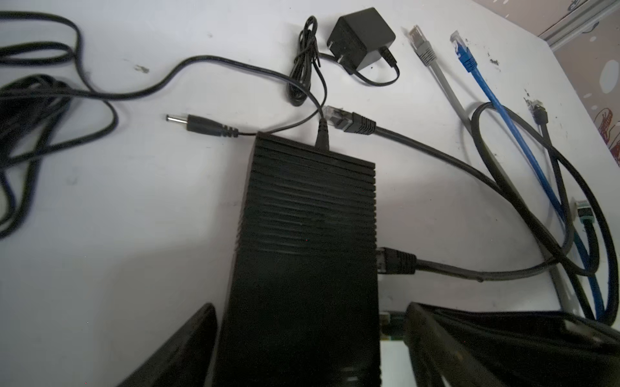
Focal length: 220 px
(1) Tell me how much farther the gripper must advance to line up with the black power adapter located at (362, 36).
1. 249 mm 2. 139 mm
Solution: 2
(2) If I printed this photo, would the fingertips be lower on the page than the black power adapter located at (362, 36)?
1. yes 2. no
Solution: 1
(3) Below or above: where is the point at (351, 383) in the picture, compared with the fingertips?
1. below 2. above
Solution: 1
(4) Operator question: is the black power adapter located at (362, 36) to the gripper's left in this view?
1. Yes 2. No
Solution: 2
